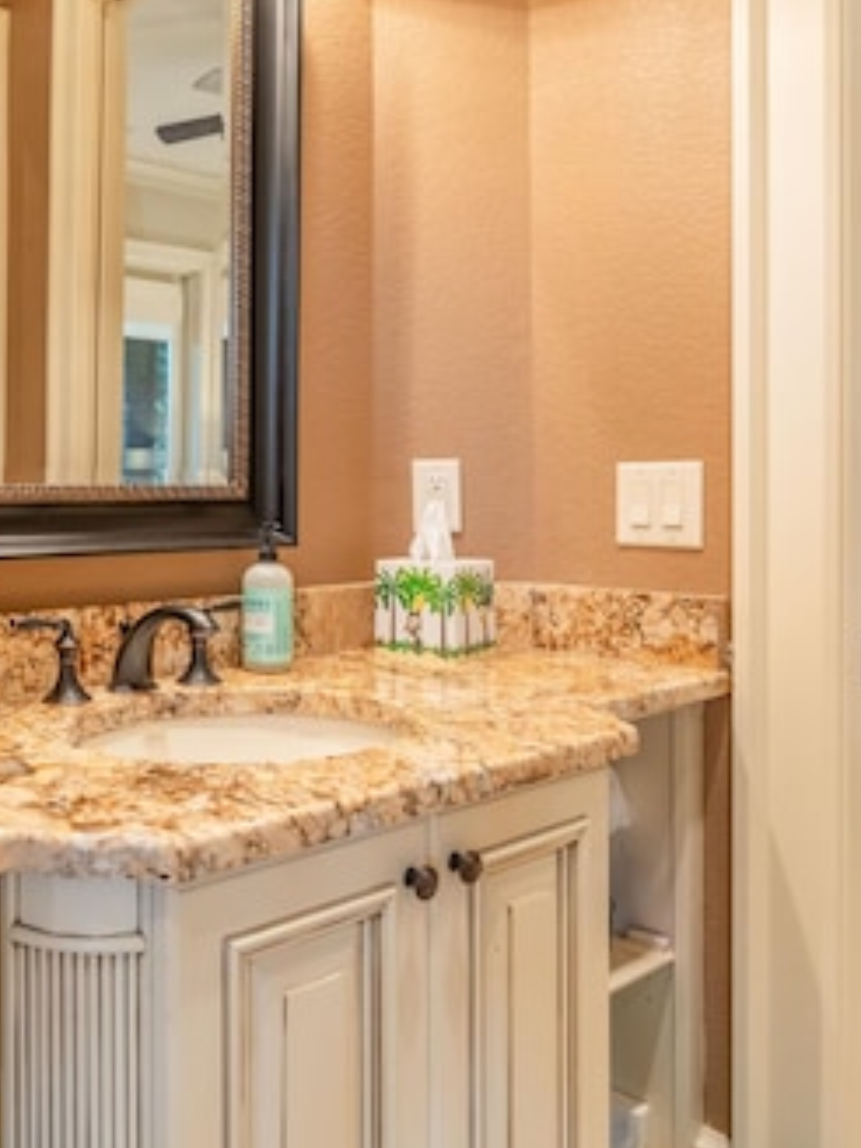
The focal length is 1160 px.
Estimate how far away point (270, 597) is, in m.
1.560
